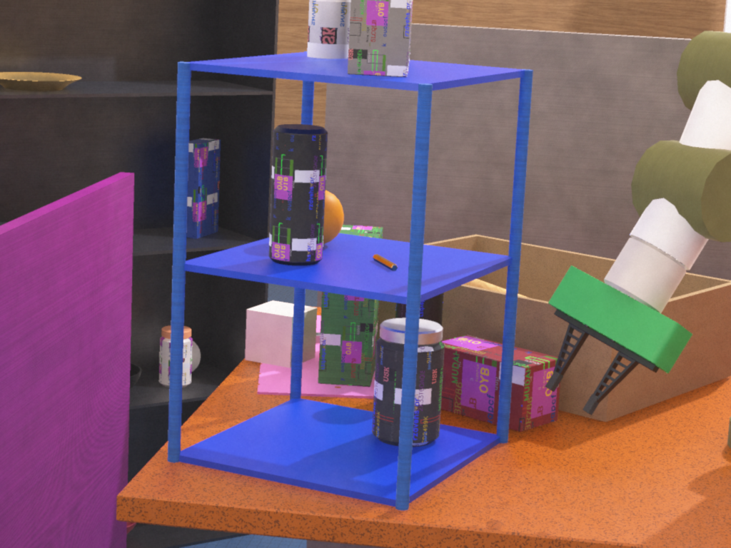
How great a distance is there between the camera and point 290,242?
1.635 meters

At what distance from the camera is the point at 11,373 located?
77.10 inches

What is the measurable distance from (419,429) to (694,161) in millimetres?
397

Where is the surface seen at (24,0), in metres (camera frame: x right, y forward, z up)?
(-0.601, 2.960, 0.483)

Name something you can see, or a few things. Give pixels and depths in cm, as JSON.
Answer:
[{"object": "box", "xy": [482, 381], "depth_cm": 184.1}, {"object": "jar", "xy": [393, 379], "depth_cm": 171.2}]

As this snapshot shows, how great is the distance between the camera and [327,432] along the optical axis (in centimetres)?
176.4

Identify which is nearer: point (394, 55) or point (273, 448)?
point (394, 55)

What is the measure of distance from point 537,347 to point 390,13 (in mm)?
529

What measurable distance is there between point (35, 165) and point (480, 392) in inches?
56.17

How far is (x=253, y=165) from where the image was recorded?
122.89 inches

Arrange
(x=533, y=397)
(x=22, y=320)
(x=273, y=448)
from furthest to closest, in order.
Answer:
1. (x=22, y=320)
2. (x=533, y=397)
3. (x=273, y=448)

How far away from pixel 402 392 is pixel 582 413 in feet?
1.351

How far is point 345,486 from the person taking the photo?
5.237ft

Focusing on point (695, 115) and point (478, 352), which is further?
point (478, 352)

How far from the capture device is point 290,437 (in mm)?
1741

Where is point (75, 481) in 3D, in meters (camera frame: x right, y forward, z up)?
(-0.386, 2.235, -0.276)

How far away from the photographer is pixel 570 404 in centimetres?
189.7

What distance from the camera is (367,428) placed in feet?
5.862
